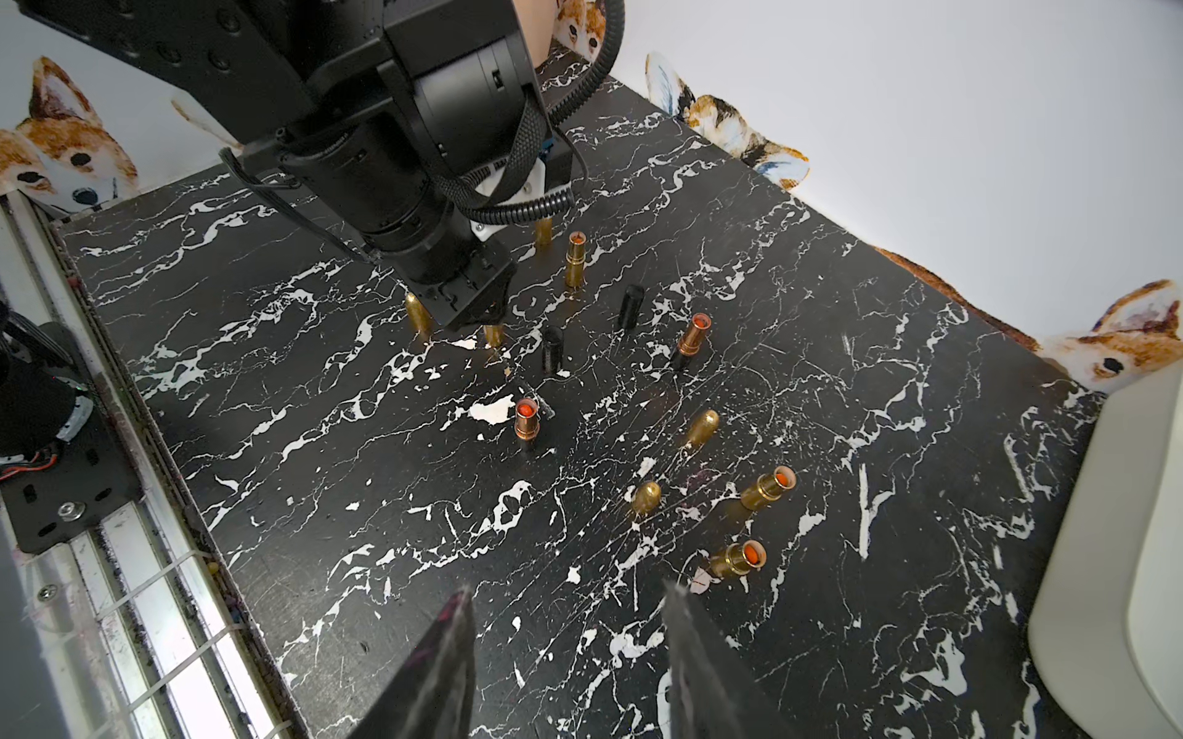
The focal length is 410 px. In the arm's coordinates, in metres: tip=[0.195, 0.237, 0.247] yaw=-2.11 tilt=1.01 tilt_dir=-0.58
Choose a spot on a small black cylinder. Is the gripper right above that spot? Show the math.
Small black cylinder: pixel (634, 294)
Going straight down, the gripper lands at: (552, 633)
Offset right in the image ≈ 0.069 m
Offset up in the image ≈ 0.266 m
Image right, in the arm's axes = (cos(yaw), sin(yaw)) = (cos(-2.11), sin(-2.11)) = (-0.513, -0.858)
Image up, in the arm's axes = (-sin(yaw), cos(yaw)) = (0.858, -0.513)
Move = offset right × image right + offset up × image up = 0.069 × (-0.513, -0.858) + 0.266 × (0.858, -0.513) = (0.193, -0.196) m
Goal = tip + move = (0.195, 0.237) + (0.193, -0.196) = (0.388, 0.041) m
Distance to move = √(0.193² + (-0.196)²) = 0.275 m
Lined up (within 0.02 m)? 0.275 ≥ 0.02, so no
